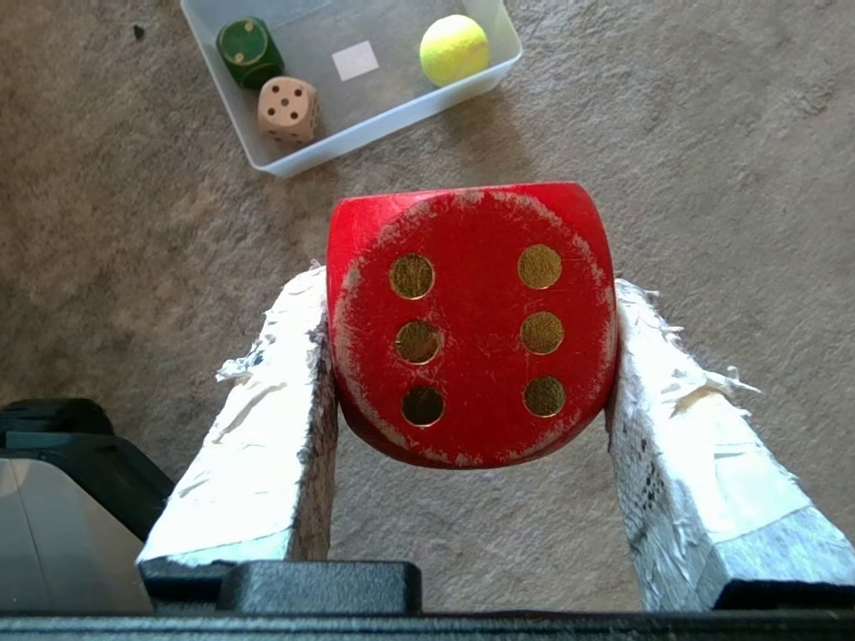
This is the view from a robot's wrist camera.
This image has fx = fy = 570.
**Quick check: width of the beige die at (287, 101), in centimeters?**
approximately 5.4 centimeters

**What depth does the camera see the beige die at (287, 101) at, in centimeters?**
approximately 53.9 centimeters

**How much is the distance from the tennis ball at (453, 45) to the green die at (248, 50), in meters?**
approximately 0.194 meters

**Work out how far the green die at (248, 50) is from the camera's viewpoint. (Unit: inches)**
approximately 21.1 inches

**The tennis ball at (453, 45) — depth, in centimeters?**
approximately 53.5 centimeters

